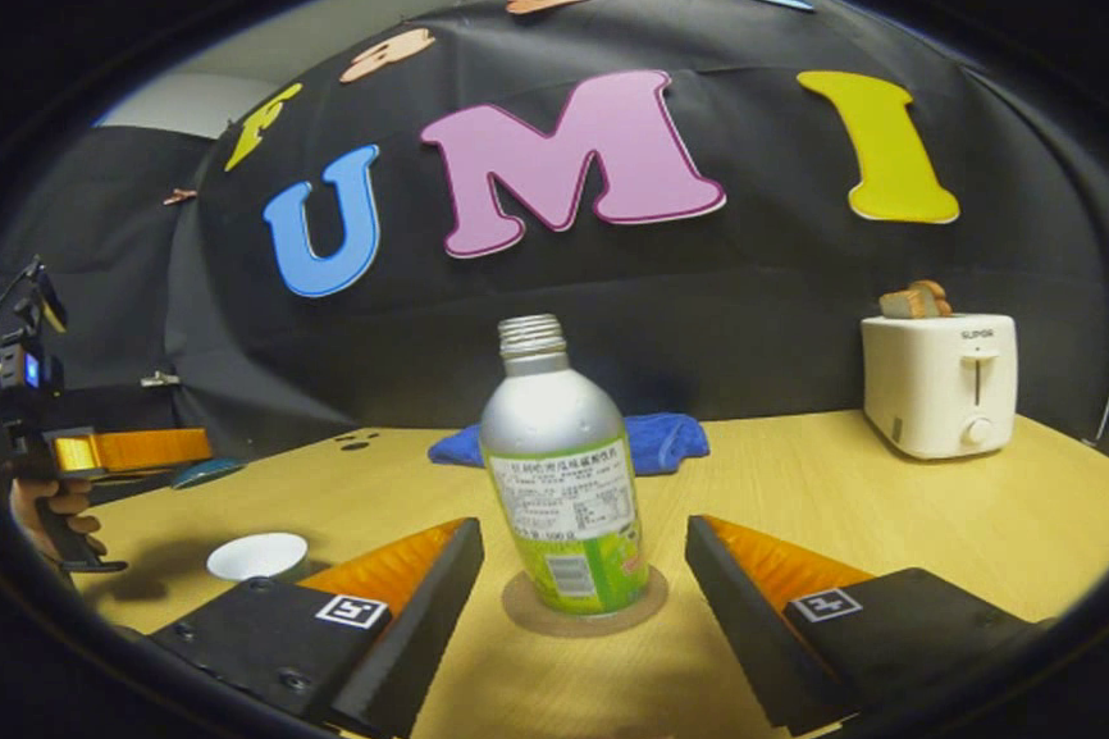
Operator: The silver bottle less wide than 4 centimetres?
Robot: no
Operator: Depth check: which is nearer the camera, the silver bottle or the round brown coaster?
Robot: silver bottle
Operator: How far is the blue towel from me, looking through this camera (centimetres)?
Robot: 45.4
